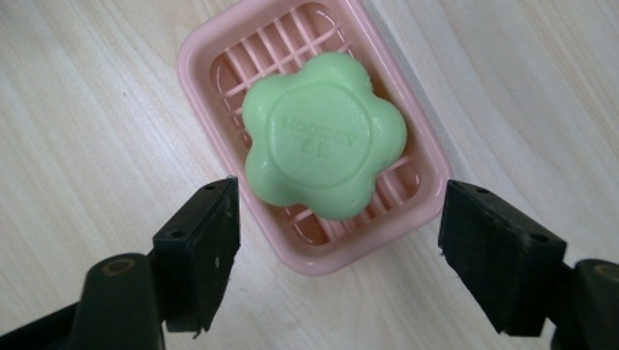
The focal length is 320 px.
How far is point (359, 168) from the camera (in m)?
0.116
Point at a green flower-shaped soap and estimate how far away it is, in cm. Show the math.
Pixel: (326, 136)
Endpoints: (247, 173), (398, 110)
Apparent size = √((398 − 247)² + (173 − 110)²) = 164 px
Real size ≈ 6.2 cm
Distance = focal length × real size / apparent size = 320 × 6.2 / 164 = 12.1 cm
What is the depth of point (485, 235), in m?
0.076
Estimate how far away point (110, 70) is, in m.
0.176
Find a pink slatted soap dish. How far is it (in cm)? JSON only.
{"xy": [203, 50], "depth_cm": 13.9}
